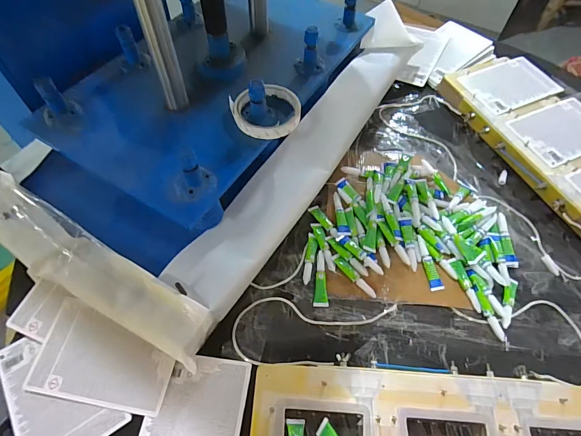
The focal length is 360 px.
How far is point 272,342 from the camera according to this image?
0.477m

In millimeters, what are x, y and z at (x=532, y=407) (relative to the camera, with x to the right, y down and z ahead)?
(274, 214, 405)

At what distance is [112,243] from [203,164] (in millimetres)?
148

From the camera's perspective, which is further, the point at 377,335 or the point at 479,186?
the point at 479,186

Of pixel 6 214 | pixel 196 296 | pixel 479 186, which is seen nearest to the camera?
pixel 196 296

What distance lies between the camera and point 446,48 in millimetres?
778

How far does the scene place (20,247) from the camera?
456 mm

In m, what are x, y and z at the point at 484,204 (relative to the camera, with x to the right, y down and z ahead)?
(0.307, -0.022, 0.570)

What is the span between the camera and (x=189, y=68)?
20.58 inches

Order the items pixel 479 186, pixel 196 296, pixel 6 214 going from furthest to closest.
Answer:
1. pixel 479 186
2. pixel 6 214
3. pixel 196 296

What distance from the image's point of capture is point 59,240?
443 mm

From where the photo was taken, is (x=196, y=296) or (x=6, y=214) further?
(x=6, y=214)

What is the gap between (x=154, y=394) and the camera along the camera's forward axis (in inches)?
17.14

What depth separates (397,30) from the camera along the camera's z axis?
634 mm

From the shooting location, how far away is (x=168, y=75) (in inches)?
17.60

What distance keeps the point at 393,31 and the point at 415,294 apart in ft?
1.495

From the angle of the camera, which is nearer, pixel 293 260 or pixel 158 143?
pixel 158 143

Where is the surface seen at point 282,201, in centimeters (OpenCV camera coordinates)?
(-1.1, -2.2, 49.8)

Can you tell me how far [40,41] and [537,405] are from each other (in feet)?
2.865

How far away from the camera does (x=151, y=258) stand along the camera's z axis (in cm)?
43.6

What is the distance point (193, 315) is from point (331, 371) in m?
0.174

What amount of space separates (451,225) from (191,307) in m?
0.388

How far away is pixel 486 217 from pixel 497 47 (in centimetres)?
43.3
